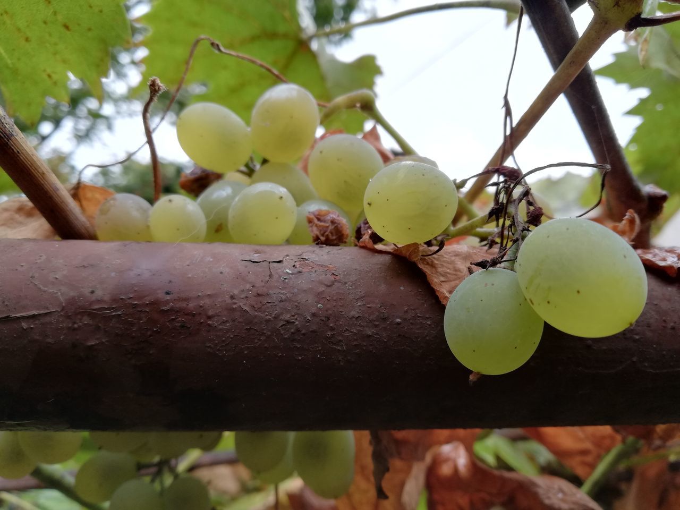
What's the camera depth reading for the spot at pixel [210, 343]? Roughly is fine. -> ~11 centimeters
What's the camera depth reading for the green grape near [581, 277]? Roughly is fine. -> ~9 centimeters
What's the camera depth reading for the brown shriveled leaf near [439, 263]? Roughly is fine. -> ~11 centimeters
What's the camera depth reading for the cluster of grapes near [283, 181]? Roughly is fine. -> ~15 centimeters
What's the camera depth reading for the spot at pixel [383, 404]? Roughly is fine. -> ~11 centimeters
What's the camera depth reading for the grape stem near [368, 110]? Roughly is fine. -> ~16 centimeters
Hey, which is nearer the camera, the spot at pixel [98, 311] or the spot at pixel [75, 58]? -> the spot at pixel [98, 311]
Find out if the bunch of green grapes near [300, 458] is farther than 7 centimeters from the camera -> yes
